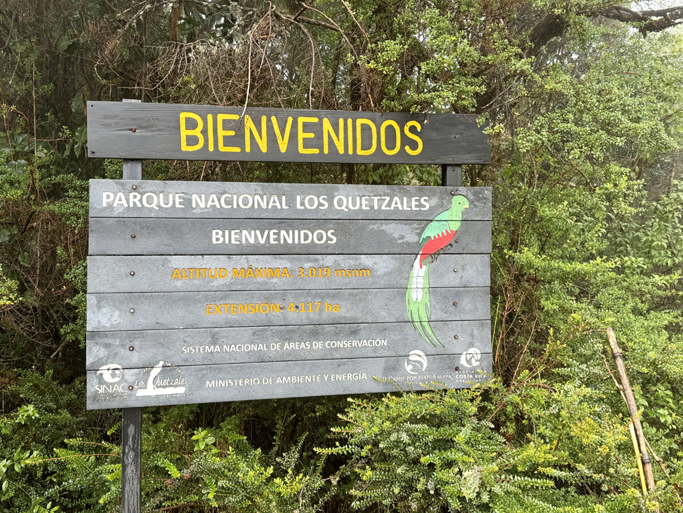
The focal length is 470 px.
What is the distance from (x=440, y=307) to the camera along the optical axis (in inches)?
113

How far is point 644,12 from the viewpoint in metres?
4.28

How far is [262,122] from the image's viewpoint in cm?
276

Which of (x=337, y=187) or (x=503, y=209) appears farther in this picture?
(x=503, y=209)

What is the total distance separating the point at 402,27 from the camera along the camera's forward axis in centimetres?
315

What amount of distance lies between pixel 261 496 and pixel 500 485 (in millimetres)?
1247

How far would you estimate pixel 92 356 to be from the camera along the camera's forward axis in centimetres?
251

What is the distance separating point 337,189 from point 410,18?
1.26 metres

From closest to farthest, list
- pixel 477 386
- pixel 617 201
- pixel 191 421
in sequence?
1. pixel 477 386
2. pixel 617 201
3. pixel 191 421

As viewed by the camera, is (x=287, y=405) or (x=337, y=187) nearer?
(x=337, y=187)

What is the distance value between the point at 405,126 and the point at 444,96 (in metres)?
0.29

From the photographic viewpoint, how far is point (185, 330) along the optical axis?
2.61m

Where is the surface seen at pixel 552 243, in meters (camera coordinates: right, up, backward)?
(1.64, 0.10, -3.61)

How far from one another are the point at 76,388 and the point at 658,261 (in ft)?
16.9

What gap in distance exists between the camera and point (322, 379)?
273cm

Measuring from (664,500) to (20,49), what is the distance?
5.58m

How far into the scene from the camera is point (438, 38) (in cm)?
287

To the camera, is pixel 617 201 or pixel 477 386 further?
pixel 617 201

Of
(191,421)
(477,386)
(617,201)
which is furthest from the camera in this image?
(191,421)

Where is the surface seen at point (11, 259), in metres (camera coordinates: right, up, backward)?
(-2.72, -0.03, -3.83)

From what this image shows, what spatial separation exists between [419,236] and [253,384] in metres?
1.32

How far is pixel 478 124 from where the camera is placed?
2965 millimetres

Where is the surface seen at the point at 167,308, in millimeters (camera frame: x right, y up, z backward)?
(-970, -288, -2596)
